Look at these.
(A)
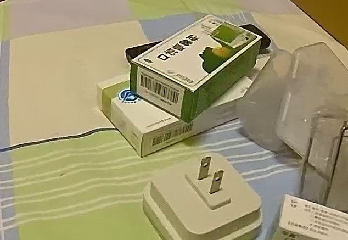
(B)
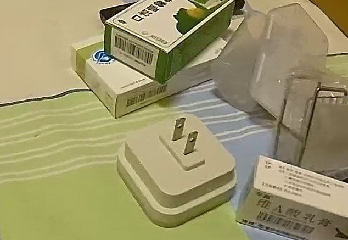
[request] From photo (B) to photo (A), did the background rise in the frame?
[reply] no
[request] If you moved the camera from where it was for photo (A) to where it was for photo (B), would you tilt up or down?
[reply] down
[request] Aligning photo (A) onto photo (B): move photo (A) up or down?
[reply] up
